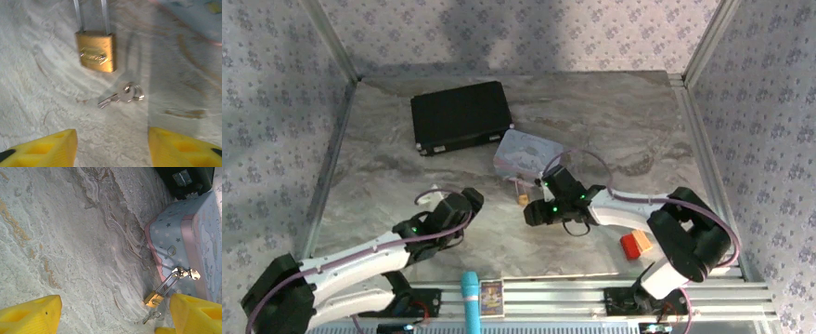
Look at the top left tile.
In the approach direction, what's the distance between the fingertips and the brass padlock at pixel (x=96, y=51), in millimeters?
24 mm.

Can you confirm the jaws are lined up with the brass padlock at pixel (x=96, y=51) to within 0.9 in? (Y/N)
N.

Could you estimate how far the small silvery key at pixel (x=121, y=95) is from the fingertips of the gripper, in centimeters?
3 cm.

